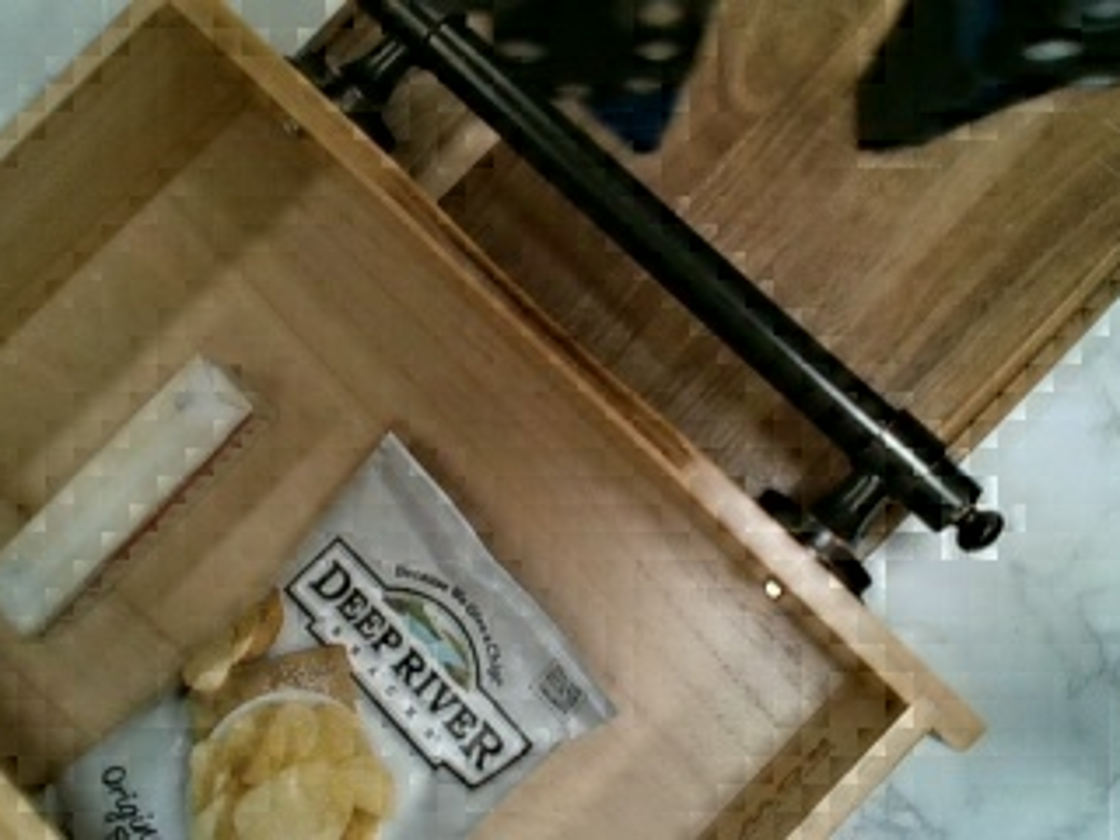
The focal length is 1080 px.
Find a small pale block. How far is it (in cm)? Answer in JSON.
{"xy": [173, 435], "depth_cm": 39.3}
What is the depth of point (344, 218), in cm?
43.4
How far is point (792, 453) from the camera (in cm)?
42.0
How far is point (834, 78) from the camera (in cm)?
44.1
